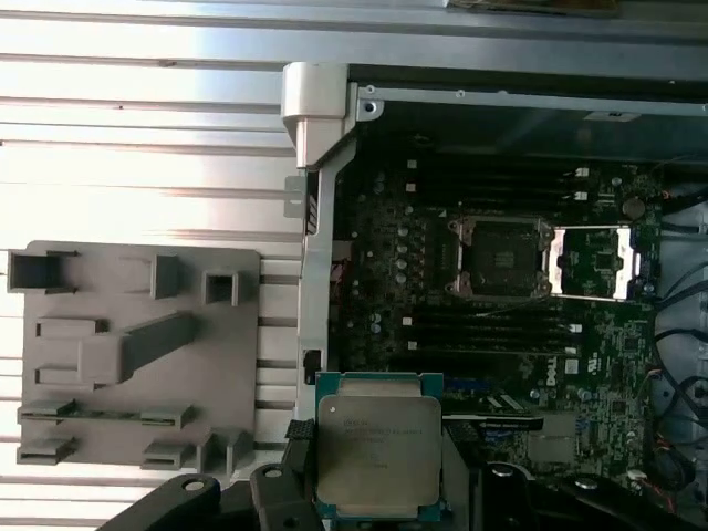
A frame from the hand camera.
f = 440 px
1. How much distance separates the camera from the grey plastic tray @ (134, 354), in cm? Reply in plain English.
The estimated depth of the grey plastic tray @ (134, 354) from the camera is 28.8 cm.
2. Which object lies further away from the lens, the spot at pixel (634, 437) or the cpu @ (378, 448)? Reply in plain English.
Between the spot at pixel (634, 437) and the cpu @ (378, 448), the more distant from the lens is the spot at pixel (634, 437).
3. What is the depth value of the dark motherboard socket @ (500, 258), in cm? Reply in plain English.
Looking through the camera, the dark motherboard socket @ (500, 258) is about 39.2 cm away.
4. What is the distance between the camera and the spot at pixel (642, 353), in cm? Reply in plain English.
Along the camera's viewing axis, the spot at pixel (642, 353) is 39.8 cm out.
